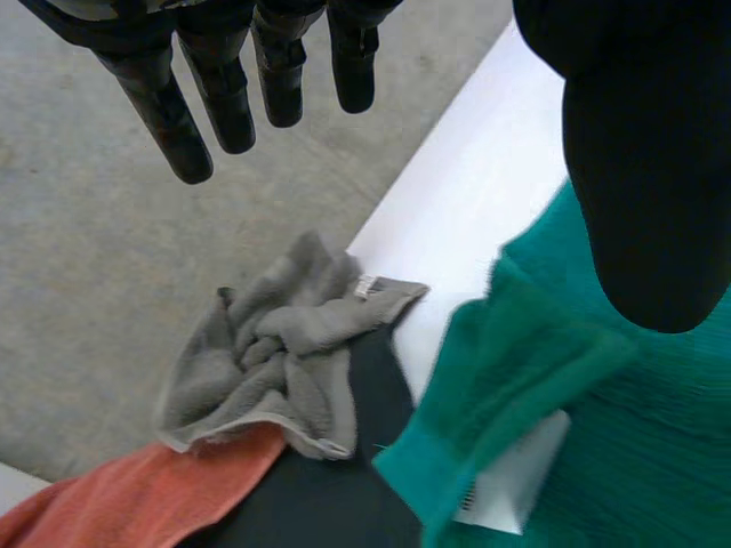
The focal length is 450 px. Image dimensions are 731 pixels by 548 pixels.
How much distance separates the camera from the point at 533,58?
0.52m

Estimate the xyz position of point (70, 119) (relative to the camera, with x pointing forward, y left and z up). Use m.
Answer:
(0.540, 0.360, 0.193)

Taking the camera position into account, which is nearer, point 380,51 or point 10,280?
point 10,280

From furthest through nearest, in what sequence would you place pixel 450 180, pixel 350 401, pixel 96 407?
pixel 96 407 > pixel 450 180 > pixel 350 401

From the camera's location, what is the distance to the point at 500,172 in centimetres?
41.1

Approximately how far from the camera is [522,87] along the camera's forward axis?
49.6 centimetres

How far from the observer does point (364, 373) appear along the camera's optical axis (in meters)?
0.36

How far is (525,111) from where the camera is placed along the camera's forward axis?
44.9 centimetres

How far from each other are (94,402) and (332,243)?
38.3 centimetres

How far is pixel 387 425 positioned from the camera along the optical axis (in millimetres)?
299

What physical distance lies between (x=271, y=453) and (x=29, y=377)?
429mm

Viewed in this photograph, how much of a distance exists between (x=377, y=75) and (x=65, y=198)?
450 millimetres

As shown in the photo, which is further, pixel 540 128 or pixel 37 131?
pixel 37 131

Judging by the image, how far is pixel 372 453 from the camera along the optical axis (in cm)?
28.9

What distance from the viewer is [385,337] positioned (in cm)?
35.7

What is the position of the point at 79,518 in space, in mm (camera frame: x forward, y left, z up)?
(334, 216, -181)

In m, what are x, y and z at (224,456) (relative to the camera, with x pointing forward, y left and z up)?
(0.345, 0.110, -0.138)

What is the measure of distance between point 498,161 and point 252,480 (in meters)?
0.35

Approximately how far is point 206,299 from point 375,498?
0.45 meters

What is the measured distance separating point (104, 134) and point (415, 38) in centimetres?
45.4

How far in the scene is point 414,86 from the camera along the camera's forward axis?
681 millimetres

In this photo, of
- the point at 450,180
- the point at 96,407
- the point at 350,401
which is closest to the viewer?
the point at 350,401
